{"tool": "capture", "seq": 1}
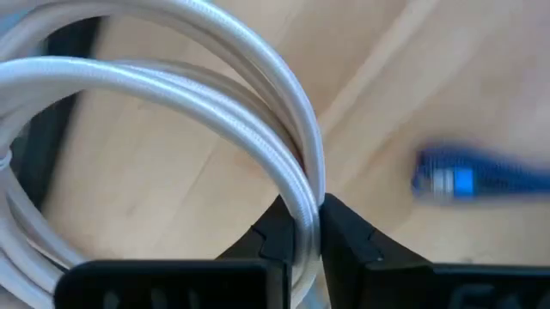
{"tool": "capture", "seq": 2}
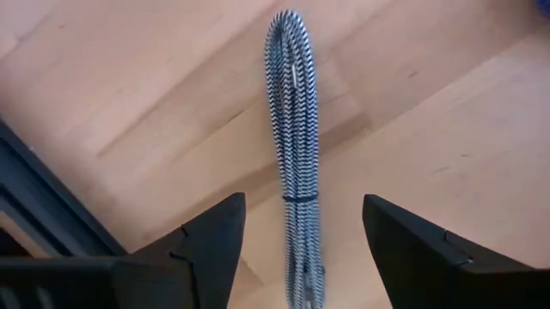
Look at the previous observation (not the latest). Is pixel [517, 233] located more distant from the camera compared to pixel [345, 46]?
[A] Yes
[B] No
A

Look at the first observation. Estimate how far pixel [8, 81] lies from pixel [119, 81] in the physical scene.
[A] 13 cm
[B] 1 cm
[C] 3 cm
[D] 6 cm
C

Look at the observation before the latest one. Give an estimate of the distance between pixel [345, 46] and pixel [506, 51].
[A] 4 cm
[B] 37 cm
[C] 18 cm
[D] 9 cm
D

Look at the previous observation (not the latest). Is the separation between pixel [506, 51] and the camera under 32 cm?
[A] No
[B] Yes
B

